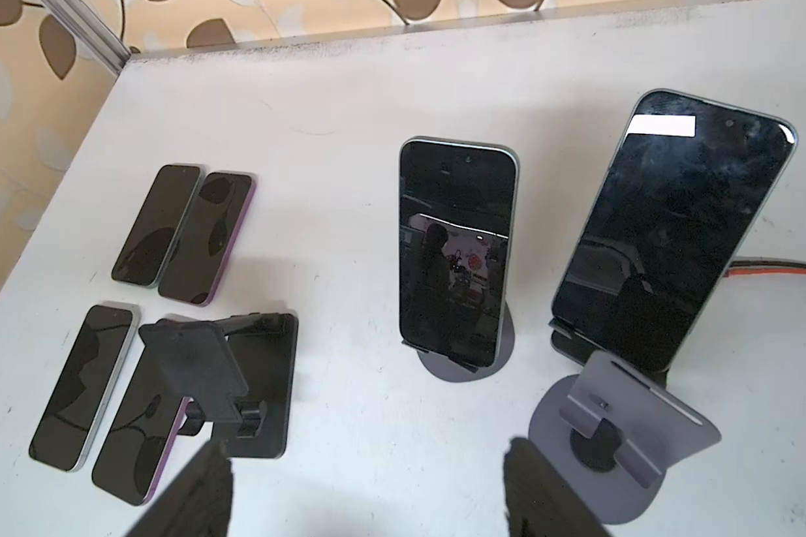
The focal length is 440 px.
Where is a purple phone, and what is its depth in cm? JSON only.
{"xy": [205, 237], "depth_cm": 49.7}
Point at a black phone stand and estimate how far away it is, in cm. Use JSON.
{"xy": [228, 363], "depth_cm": 31.7}
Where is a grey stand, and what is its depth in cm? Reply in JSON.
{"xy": [649, 423], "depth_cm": 22.1}
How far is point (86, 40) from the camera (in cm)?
67.4
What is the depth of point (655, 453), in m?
0.237
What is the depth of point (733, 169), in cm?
22.3
